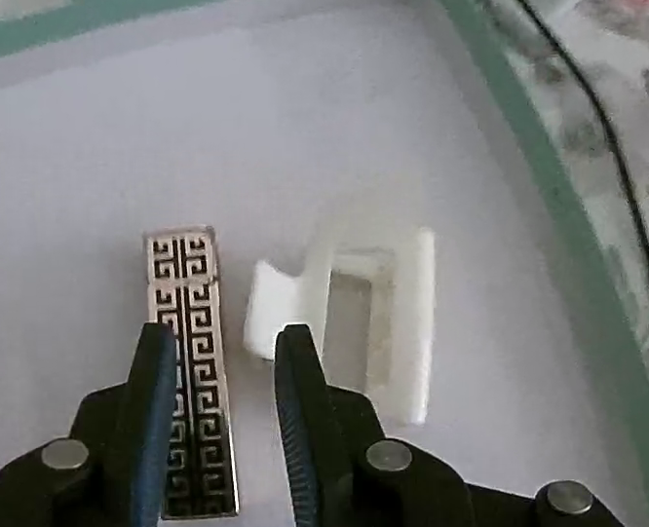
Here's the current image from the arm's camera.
The distance from the camera to the spot at x=38, y=286 comes out to 7 inches.
The depth at the spot at x=46, y=395 is 6 inches.
Out of the spot at x=333, y=188 and the spot at x=416, y=365, the one further from the camera is the spot at x=333, y=188.
